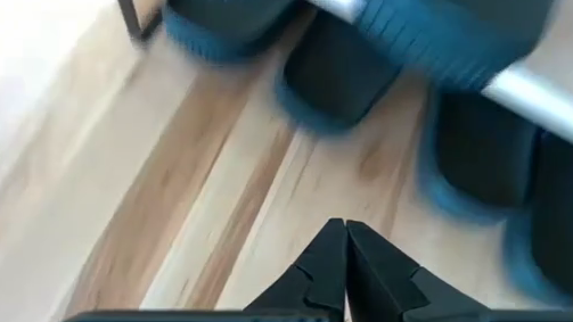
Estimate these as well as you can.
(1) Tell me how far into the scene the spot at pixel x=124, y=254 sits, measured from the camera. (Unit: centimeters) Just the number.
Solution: 25.8
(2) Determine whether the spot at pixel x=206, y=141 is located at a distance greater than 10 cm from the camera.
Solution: yes
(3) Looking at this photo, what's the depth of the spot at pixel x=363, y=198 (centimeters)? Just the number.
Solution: 29.1
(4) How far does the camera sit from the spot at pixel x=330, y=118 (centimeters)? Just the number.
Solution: 27.9
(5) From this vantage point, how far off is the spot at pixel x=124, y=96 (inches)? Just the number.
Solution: 11.6
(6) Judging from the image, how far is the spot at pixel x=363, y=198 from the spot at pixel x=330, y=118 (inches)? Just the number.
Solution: 2.7
